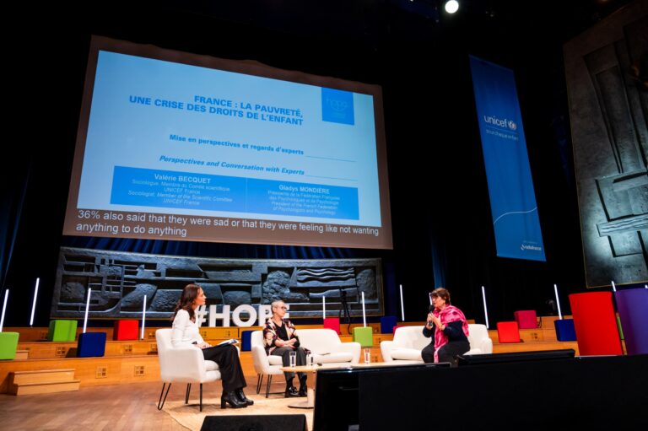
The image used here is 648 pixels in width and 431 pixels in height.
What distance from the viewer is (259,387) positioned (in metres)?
4.31

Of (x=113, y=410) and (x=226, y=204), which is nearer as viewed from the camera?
(x=113, y=410)

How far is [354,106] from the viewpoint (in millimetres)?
6672

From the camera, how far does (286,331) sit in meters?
4.49

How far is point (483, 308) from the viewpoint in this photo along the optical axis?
6660 millimetres

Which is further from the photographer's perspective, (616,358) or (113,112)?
(113,112)

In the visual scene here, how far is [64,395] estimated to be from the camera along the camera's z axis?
4176 millimetres

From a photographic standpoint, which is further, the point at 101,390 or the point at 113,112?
the point at 113,112

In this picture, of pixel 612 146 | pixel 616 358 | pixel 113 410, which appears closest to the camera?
pixel 616 358

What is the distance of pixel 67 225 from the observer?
4.86 metres

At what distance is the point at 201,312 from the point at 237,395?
260 centimetres

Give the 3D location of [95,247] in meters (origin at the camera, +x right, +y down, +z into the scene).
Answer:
(-3.25, 0.46, 6.27)

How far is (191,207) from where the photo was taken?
5332 mm

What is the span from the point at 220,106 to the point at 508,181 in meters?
4.34

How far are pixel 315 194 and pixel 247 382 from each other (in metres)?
2.47

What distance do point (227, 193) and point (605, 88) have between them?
5963 millimetres

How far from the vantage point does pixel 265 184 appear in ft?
18.6

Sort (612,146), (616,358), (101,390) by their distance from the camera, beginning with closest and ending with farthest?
1. (616,358)
2. (101,390)
3. (612,146)

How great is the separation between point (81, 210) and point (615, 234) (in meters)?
7.15

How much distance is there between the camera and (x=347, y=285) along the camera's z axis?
24.0ft

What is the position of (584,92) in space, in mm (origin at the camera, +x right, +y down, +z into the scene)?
(4184, -1980, 7078)

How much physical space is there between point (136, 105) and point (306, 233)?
2678 millimetres

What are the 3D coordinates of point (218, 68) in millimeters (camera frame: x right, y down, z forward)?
(-1452, -2029, 6086)
